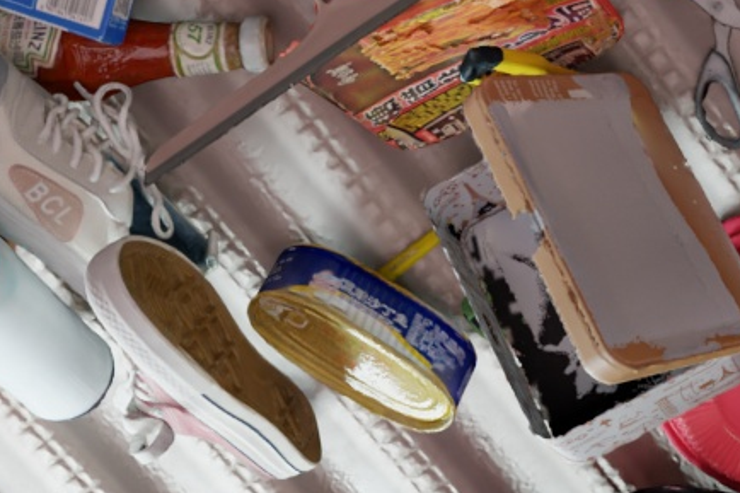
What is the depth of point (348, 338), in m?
0.964
